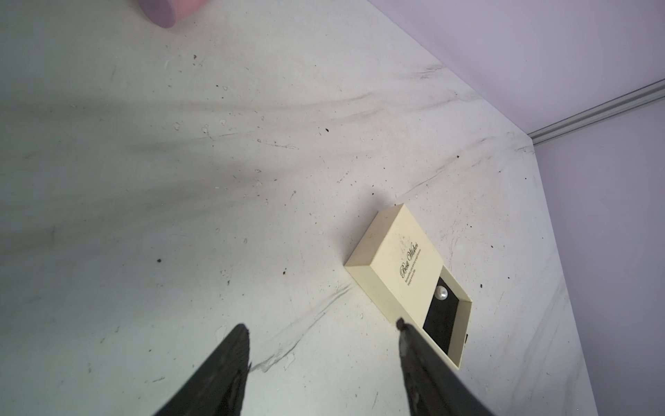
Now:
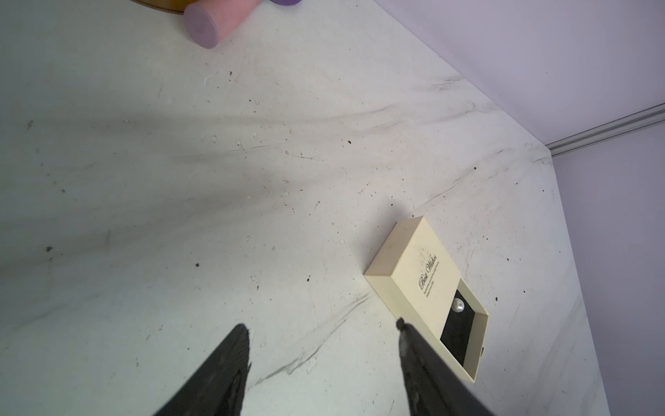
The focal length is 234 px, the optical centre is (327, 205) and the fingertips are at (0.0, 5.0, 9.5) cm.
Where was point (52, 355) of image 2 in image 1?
out of view
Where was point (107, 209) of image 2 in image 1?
[52, 203]
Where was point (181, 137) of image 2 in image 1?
[138, 123]
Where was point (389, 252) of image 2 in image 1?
[369, 241]
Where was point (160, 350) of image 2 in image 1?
[117, 353]
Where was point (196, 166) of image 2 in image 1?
[157, 155]
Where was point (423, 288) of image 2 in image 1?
[404, 277]
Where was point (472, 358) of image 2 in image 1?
[456, 346]
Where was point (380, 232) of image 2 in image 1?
[360, 222]
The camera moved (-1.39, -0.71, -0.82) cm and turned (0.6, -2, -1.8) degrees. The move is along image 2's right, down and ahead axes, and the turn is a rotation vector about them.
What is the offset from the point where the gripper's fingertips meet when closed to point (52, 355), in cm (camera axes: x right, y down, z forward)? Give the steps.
Match in image 1: out of view, so can't triangulate
Depth ~ 12.0 cm
Right of the camera ~ -14.2 cm
Down from the camera ~ 7.3 cm
Offset = (right, down, depth) - fingertips = (-14.2, 7.3, 12.0) - (0.0, 5.0, 9.5) = (-14.2, 2.3, 2.5) cm
Between the fingers? no
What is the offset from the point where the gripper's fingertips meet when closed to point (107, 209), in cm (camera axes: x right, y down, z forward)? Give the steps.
Match in image 1: (52, 203)
Lens distortion: small
Without the rotation = (52, 203) rotated by (-0.6, 2, 1.8) degrees = (71, 197)
Shift in x = 71 - 107 = -36 px
Pixels from centre = 71 - 327 = -256 px
Depth = (focal length * move right - pixels from centre * move ahead) / shift = (234 * (-1.39) - (-256) * (-0.82)) / (-36) = (-325.26 - 209.92) / (-36) = -535.18 / (-36) = 14.9 cm
Right of the camera = (x - centre x) * depth / focal length = (107 - 327) * 14.9 / 234 = -14.0 cm
Down from the camera = (y - centre y) * depth / focal length = (209 - 205) * 14.9 / 234 = 0.3 cm
Offset = (right, down, depth) - fingertips = (-14.0, 0.3, 14.9) - (0.0, 5.0, 9.5) = (-14.0, -4.7, 5.4) cm
Between the fingers? no
